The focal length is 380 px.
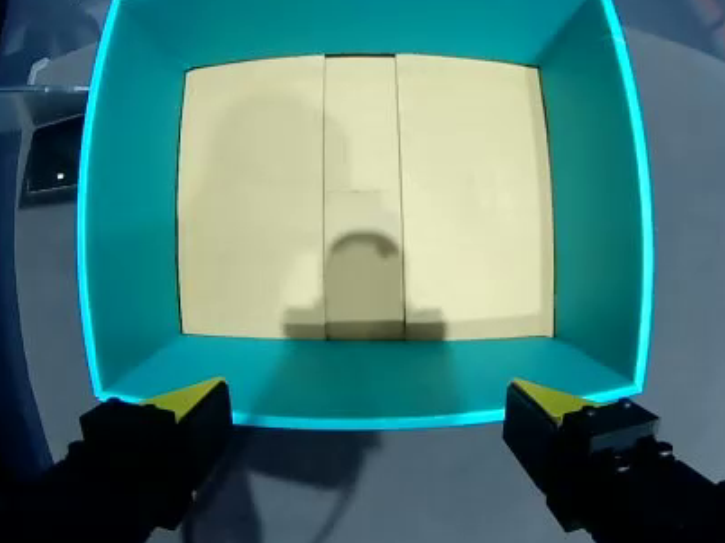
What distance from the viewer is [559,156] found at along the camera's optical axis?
0.299m

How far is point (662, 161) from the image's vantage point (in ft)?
1.043

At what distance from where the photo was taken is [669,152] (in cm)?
31.7

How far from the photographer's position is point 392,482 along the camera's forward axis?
35.2 cm

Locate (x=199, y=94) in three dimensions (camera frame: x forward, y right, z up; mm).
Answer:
(322, -163, 170)

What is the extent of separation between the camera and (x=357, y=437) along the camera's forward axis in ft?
1.143

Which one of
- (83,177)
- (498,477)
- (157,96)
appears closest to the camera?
(83,177)

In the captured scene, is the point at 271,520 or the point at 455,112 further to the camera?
the point at 271,520

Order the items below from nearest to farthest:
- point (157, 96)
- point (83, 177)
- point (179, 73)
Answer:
1. point (83, 177)
2. point (157, 96)
3. point (179, 73)

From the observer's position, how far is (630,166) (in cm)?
19.7

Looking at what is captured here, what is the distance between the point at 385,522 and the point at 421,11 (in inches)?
19.38

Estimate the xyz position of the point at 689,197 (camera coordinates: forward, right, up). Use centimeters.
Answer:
(32.0, 38.3, 8.1)

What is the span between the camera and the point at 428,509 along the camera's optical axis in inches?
13.93

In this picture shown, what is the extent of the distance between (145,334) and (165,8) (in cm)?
26.1

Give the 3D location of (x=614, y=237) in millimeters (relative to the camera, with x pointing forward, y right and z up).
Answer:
(226, 177, 22)

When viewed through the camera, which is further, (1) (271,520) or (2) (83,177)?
(1) (271,520)

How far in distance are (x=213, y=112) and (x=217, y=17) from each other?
10.1 cm

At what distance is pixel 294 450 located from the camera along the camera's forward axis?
352 millimetres

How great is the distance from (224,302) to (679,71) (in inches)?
23.42

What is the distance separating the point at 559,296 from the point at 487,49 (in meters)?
0.238

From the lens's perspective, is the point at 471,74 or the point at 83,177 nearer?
the point at 83,177

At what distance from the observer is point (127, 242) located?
0.832 ft

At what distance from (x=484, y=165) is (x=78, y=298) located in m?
0.455
